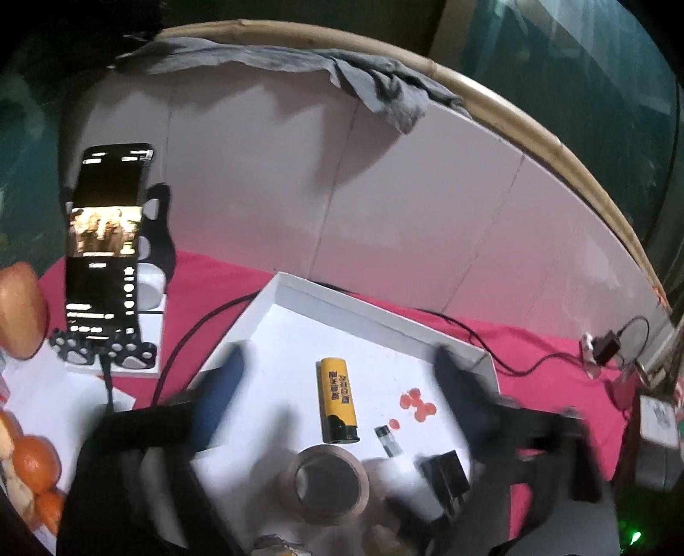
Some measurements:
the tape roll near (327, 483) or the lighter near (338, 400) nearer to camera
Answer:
tape roll
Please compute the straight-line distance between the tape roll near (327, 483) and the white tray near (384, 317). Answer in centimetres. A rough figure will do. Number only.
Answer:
17
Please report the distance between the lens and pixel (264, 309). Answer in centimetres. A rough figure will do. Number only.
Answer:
25
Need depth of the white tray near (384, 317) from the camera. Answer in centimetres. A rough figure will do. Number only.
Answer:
26
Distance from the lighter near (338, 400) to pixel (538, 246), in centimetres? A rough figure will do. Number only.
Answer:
33
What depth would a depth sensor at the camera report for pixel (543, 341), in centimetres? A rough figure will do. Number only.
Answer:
36
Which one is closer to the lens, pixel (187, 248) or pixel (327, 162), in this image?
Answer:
pixel (327, 162)
